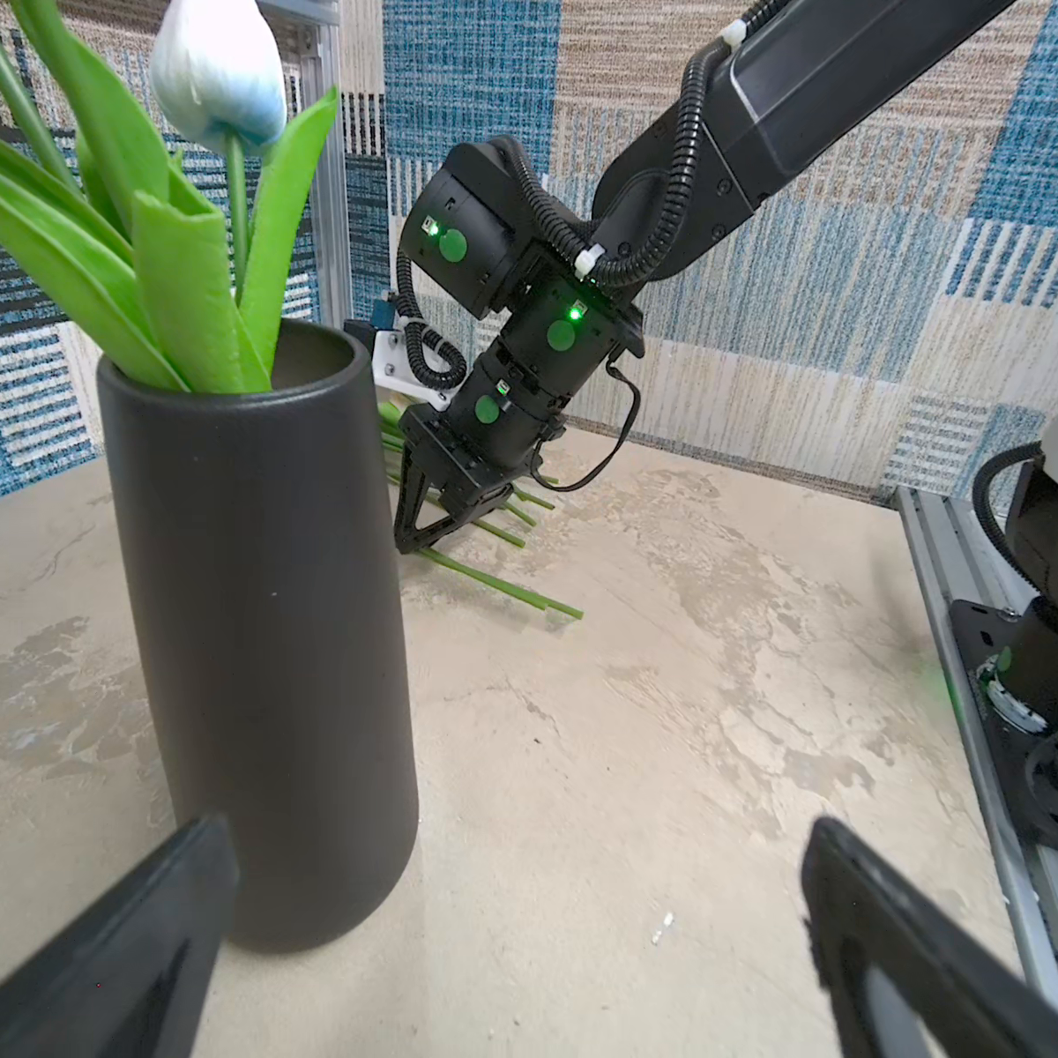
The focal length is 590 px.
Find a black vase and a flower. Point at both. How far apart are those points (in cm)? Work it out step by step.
Black vase: at (248, 482), depth: about 14.7 cm
Flower: at (219, 85), depth: about 15.9 cm
Offset in the image plane: about 10.1 cm
Depth offset = 15.9 - 14.7 = 1.2 cm
Distance = sqrt(offset in the image plane^2 + depth offset^2) = sqrt(10.1^2 + 1.2^2) = 10.2 cm
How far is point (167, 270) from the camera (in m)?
0.122
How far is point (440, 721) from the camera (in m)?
0.338
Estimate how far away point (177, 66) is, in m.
0.159
